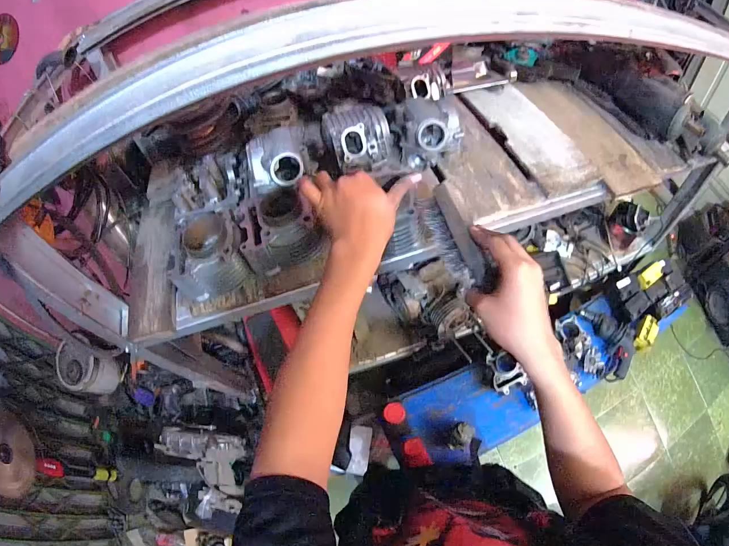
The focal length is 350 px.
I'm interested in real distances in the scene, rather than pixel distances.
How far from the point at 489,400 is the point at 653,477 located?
1103mm

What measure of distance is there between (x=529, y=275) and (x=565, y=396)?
5.36 inches

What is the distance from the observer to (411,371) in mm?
1387

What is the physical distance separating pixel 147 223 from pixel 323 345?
52.3 centimetres

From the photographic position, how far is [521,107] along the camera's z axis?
70.6 centimetres

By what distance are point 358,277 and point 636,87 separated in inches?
34.89

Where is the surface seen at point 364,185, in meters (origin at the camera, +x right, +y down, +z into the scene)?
(-0.001, -0.106, 0.419)

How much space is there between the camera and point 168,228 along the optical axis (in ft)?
2.03

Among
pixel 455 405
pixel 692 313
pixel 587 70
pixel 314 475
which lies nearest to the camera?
pixel 314 475

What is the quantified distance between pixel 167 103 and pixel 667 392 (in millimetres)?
2094

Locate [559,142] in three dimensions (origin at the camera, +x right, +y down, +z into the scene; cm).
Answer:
(41.3, -28.1, 63.3)

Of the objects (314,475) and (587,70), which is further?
(587,70)

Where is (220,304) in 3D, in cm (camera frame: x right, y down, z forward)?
(-23.4, 5.1, 53.6)

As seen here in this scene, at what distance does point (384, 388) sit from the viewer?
138.7 cm

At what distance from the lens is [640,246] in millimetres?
1049

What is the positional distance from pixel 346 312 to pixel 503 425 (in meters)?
0.82

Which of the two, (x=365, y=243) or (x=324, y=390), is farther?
(x=365, y=243)

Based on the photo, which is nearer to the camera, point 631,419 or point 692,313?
point 631,419

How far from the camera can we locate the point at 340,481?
1200mm

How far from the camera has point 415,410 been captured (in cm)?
96.3

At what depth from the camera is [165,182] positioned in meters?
0.66

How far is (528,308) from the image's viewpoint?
329 mm

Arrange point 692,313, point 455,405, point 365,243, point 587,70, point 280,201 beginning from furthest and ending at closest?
1. point 692,313
2. point 455,405
3. point 587,70
4. point 280,201
5. point 365,243
